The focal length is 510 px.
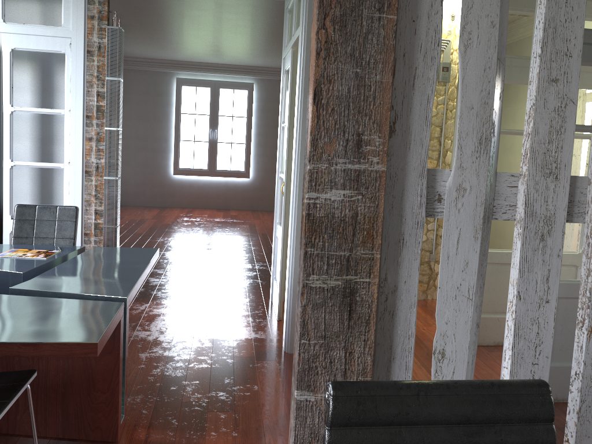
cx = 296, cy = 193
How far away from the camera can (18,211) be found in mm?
3579

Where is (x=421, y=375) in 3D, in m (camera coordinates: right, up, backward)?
(0.81, -1.18, -3.30)

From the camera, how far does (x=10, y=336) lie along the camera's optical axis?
6.32 ft

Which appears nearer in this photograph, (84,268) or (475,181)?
(475,181)

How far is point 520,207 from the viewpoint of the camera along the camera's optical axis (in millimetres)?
1255

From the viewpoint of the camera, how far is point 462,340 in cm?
126

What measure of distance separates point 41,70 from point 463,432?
450 cm

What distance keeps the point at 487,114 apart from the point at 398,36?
0.28m

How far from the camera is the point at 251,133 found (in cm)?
1068

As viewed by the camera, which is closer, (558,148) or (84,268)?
(558,148)

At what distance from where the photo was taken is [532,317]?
128 centimetres

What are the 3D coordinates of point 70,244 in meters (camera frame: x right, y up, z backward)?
(-1.59, -0.36, -3.60)

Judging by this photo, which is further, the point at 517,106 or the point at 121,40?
the point at 517,106

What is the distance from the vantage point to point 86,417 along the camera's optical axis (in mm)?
2392

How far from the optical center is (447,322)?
1.25m

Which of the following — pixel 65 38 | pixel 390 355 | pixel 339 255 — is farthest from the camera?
pixel 65 38

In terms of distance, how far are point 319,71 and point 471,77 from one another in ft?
1.21

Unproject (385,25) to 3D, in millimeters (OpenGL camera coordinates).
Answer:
(195, 366, -1117)

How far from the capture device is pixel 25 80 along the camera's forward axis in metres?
4.36

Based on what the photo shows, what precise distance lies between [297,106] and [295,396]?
8.07 feet

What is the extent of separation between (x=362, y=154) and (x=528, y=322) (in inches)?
24.1

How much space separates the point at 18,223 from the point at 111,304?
5.45 feet

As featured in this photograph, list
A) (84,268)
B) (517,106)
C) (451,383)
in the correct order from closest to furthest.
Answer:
1. (451,383)
2. (84,268)
3. (517,106)
